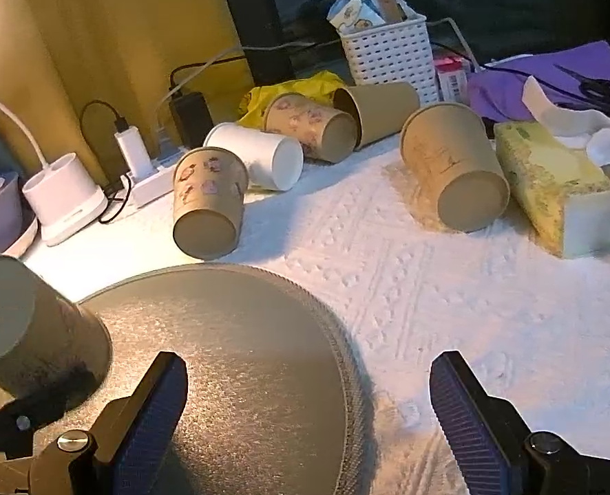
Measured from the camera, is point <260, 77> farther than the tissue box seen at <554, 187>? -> Yes
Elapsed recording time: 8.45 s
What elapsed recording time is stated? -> The stated elapsed recording time is 8.45 seconds.
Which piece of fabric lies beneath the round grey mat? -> The white tablecloth
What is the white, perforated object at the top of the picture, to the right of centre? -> A basket
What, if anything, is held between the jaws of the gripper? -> Nothing
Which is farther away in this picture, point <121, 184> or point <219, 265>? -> point <121, 184>
